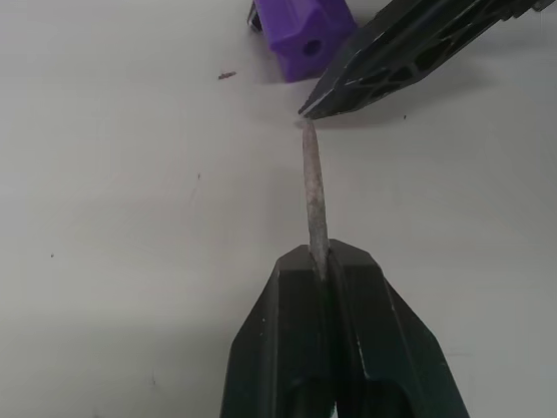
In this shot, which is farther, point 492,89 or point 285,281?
point 492,89

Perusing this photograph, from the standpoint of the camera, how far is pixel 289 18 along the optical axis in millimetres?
144

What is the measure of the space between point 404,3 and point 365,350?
0.110m

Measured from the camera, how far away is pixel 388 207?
0.433ft

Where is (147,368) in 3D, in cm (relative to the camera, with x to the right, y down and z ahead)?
(-3.6, 4.4, 10.9)

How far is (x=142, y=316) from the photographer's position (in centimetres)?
11.6

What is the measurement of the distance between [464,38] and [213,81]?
0.091 meters

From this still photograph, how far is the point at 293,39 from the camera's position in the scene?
0.142m

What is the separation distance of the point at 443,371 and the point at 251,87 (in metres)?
0.126

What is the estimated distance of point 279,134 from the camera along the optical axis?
0.145 m

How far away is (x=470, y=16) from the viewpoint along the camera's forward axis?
0.397ft

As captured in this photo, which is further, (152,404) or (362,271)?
(152,404)

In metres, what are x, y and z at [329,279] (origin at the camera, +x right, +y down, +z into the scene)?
(0.010, 0.014, 0.079)

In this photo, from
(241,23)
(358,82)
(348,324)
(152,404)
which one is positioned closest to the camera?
(348,324)

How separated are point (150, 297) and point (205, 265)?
1.9cm

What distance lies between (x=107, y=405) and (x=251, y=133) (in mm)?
97

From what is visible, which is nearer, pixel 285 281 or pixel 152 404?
pixel 285 281

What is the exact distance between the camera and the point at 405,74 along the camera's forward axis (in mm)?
135

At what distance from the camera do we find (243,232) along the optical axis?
0.128 m

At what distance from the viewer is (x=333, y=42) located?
146 millimetres

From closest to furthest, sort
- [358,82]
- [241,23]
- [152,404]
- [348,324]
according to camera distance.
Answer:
[348,324], [152,404], [358,82], [241,23]

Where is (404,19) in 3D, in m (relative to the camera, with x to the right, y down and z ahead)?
(0.039, -0.058, 0.121)

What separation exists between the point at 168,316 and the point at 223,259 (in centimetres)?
2.3
